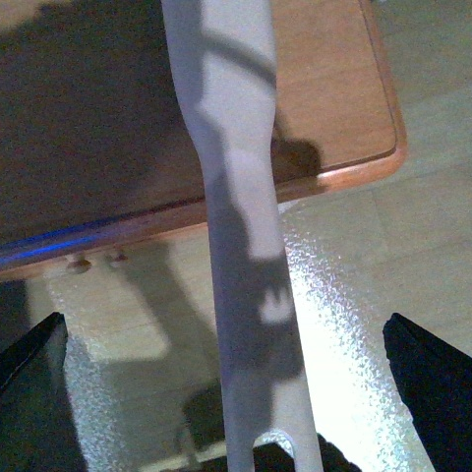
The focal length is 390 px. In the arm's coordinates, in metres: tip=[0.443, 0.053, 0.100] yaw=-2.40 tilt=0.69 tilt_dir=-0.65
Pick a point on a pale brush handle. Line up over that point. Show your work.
Pale brush handle: at (234, 197)
Going straight down, the gripper lands at: (225, 324)
Offset right in the picture ≈ 0.003 m
Offset up in the picture ≈ 0.042 m
Picture right, in the arm's axes = (cos(yaw), sin(yaw)) = (cos(-2.40), sin(-2.40)) = (-0.737, -0.675)
Picture up, in the arm's axes = (-sin(yaw), cos(yaw)) = (0.675, -0.737)
Move = offset right × picture right + offset up × picture up = 0.003 × (-0.737, -0.675) + 0.042 × (0.675, -0.737) = (0.026, -0.033) m
New position = tip + move = (0.443, 0.053) + (0.026, -0.033) = (0.469, 0.020) m
Length of the move = √(0.026² + (-0.033)²) = 0.042 m
Already lined up (within 0.02 m)? 0.042 ≥ 0.02, so no
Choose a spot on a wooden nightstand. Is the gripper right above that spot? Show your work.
Wooden nightstand: at (25, 97)
Going straight down, the gripper lands at: (225, 324)
Offset right in the picture ≈ -0.107 m
Offset up in the picture ≈ 0.110 m
Picture right, in the arm's axes = (cos(yaw), sin(yaw)) = (cos(-2.40), sin(-2.40)) = (-0.737, -0.675)
Picture up, in the arm's axes = (-sin(yaw), cos(yaw)) = (0.675, -0.737)
Move = offset right × picture right + offset up × picture up = -0.107 × (-0.737, -0.675) + 0.110 × (0.675, -0.737) = (0.153, -0.009) m
New position = tip + move = (0.443, 0.053) + (0.153, -0.009) = (0.596, 0.044) m
Length of the move = √(0.153² + (-0.009)²) = 0.153 m
Lined up (within 0.02 m)? 0.153 ≥ 0.02, so no
